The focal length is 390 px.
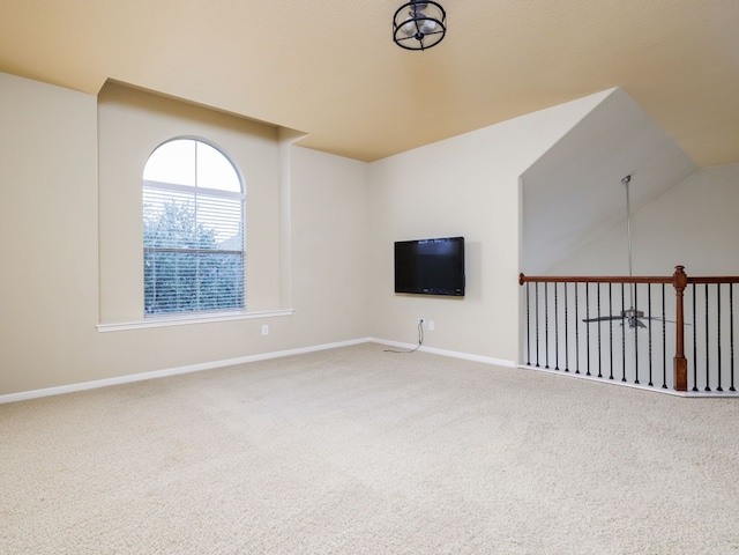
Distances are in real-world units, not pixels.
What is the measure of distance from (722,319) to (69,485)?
24.7 ft

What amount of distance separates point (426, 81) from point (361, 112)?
89 cm

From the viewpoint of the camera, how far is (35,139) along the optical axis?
3.36 metres

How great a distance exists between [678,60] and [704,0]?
779 mm

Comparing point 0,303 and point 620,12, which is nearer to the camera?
point 620,12

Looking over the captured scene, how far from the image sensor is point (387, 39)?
9.09 ft

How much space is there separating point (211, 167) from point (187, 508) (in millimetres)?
3887

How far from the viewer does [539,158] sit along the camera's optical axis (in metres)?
4.05

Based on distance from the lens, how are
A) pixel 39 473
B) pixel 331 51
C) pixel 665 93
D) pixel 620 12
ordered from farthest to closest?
pixel 665 93
pixel 331 51
pixel 620 12
pixel 39 473

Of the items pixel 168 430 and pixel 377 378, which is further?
pixel 377 378

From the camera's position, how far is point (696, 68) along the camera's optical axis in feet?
10.3

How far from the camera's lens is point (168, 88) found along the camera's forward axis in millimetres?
3496

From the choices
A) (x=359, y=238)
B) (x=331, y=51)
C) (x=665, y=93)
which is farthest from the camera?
(x=359, y=238)

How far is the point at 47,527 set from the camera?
5.37ft

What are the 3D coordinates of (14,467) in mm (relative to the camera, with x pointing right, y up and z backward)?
(-1938, -1037, -2150)

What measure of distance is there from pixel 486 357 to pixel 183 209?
3.83 metres

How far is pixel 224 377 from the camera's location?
3.98m

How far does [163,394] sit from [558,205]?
478 cm

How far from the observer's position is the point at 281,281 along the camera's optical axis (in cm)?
527

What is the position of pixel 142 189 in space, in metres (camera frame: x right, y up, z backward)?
(-2.36, 0.92, -4.10)

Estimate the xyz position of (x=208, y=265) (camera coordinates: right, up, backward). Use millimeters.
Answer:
(-1894, 143, -4633)

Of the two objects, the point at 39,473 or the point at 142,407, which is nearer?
the point at 39,473

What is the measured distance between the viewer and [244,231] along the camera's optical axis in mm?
4961
